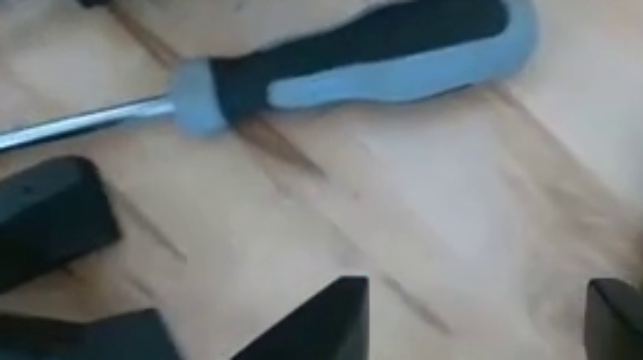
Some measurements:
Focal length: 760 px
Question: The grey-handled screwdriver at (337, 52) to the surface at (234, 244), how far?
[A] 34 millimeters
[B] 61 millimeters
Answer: [B]

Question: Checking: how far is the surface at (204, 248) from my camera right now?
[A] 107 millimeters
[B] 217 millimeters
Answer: [B]

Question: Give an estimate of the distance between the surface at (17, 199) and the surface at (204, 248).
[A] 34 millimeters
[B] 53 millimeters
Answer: [B]

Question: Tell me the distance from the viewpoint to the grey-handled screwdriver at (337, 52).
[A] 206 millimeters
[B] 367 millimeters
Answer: [A]

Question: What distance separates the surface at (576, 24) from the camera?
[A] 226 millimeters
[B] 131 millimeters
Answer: [A]

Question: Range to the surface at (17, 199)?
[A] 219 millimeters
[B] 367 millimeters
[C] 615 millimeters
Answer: [A]

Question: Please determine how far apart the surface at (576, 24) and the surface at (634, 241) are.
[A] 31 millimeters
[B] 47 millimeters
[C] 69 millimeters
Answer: [C]

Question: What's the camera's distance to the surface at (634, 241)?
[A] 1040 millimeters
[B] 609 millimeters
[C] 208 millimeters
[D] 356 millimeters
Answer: [C]

